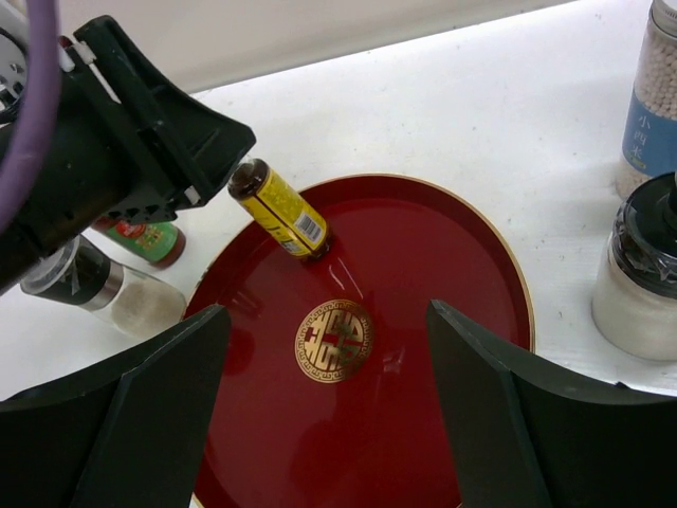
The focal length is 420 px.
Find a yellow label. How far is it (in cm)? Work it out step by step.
Position in the image: (278, 206)
Edge pixels: (269, 232), (302, 199)
Apparent span = √((302 − 269)² + (232 − 199)²) = 47 px
Physical span ≈ 3.8 cm
Distance from the camera = focal length × physical span ÷ apparent span = 420 × 3.8 ÷ 47 = 34.0 cm
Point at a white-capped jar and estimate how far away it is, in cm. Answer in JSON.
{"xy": [650, 138], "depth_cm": 24.3}
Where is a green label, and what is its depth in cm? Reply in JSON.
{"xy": [151, 242], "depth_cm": 44.4}
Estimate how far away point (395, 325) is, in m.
0.325
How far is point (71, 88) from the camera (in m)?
0.183
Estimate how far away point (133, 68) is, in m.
0.205
